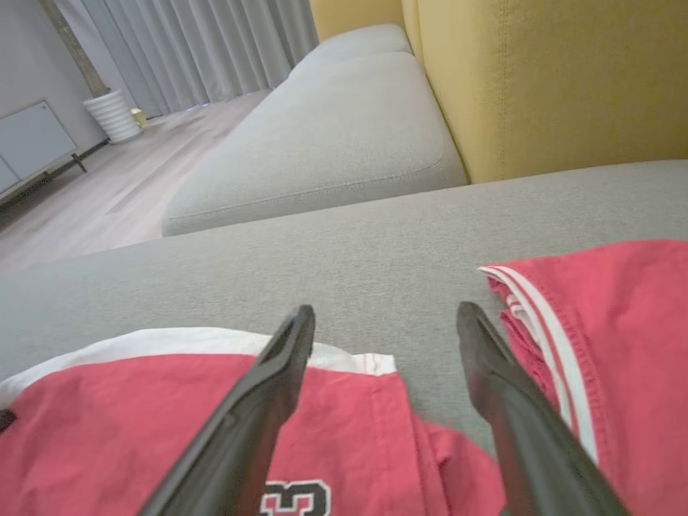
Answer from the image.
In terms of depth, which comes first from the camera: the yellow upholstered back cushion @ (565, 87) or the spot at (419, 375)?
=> the spot at (419, 375)
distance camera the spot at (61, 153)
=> about 252 centimeters
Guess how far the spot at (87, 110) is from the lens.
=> about 318 centimeters
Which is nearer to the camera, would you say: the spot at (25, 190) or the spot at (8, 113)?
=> the spot at (8, 113)
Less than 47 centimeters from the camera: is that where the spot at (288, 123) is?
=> no
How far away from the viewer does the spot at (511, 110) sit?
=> about 45 centimeters
